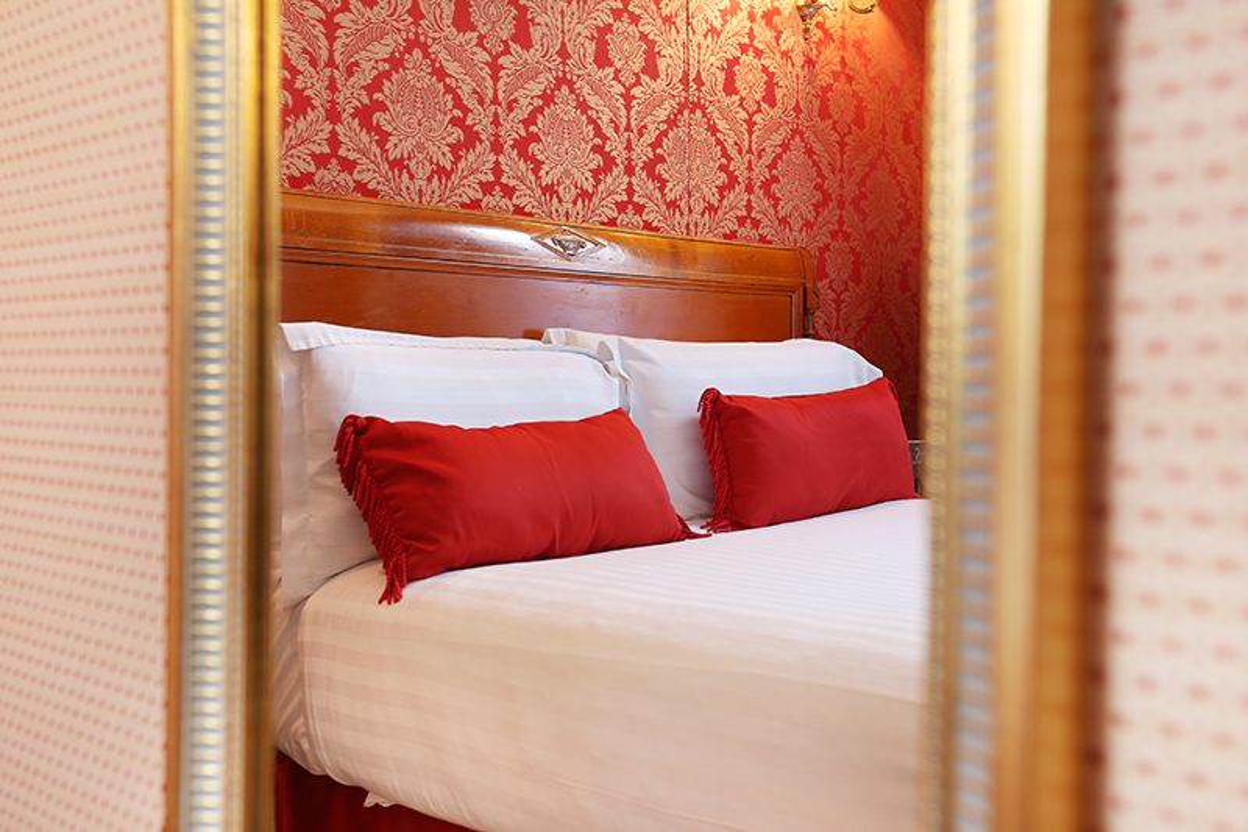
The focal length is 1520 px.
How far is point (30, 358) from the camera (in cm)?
174.2
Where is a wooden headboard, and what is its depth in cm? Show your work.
Pixel: (529, 275)
Edges: (281, 256), (810, 298)
Span in pixels = sqrt((810 - 281)**2 + (298 - 256)**2) = 531 px
Actual span ~ 101.6 cm
Distance from the camera = focal length * actual span / span in pixels = 1520 * 101.6 / 531 = 290.8 cm
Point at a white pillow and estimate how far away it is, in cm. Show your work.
Pixel: (401, 395)
Edges: (280, 476), (588, 352)
Span in pixels = sqrt((588 - 280)**2 + (476 - 352)**2) = 332 px
Actual span ~ 51.2 cm
Distance from the camera = focal length * actual span / span in pixels = 1520 * 51.2 / 332 = 234.4 cm
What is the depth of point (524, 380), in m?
2.509
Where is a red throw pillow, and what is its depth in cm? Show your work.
Pixel: (503, 490)
Edges: (350, 490), (665, 490)
Span in pixels = 665 - 350 = 315 px
Actual span ~ 46.0 cm
Distance from the camera = focal length * actual span / span in pixels = 1520 * 46.0 / 315 = 222.0 cm
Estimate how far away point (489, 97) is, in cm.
300.4
